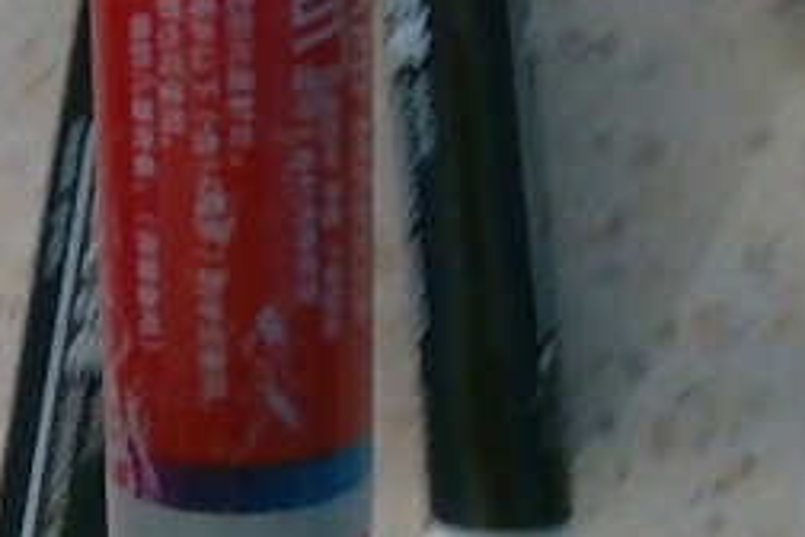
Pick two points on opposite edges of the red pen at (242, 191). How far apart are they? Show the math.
Actual size ~ 1.4 cm
Edge pixels: (97, 193), (372, 190)
Apparent size = sqrt((372 - 97)**2 + (193 - 190)**2) = 275 px
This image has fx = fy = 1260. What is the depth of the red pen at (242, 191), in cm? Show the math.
Distance = focal length * actual size / apparent size = 1260 * 1.4 / 275 = 6.4 cm
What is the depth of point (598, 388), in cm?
13.6
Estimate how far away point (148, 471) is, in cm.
6.4
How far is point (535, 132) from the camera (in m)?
0.128
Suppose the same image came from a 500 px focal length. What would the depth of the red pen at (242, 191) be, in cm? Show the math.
Distance = focal length * actual size / apparent size = 500 * 1.4 / 275 = 2.5 cm
